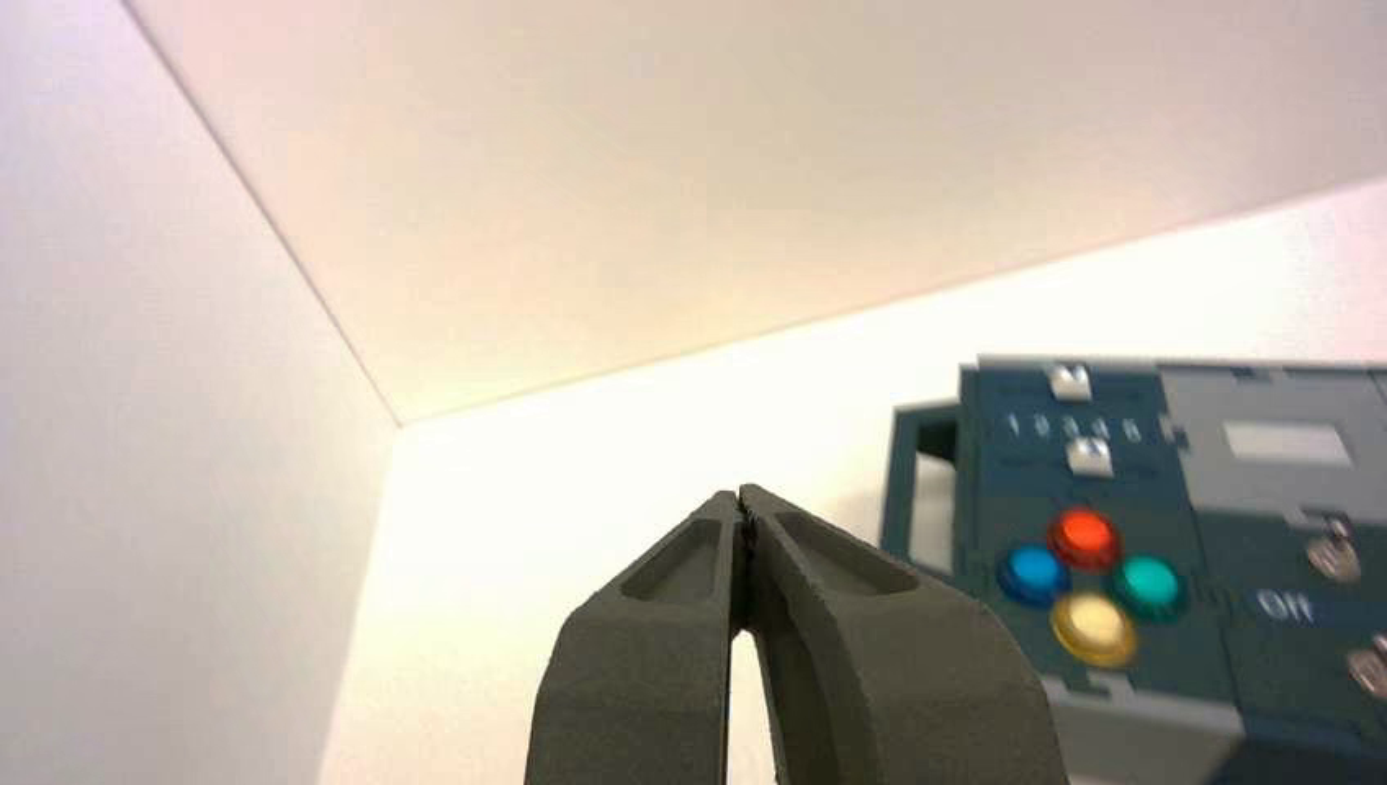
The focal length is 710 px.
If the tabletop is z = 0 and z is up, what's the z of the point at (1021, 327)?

about 0.0in

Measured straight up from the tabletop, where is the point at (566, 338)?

about 1.8in

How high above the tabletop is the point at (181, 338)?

about 8.4in

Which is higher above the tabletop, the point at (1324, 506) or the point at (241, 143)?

the point at (241, 143)

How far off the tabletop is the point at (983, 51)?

about 7.7in

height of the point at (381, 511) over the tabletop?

about 0.0in

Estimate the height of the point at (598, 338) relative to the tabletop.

about 1.5in

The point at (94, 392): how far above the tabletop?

about 9.2in

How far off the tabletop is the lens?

about 16.1in

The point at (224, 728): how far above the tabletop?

about 3.1in

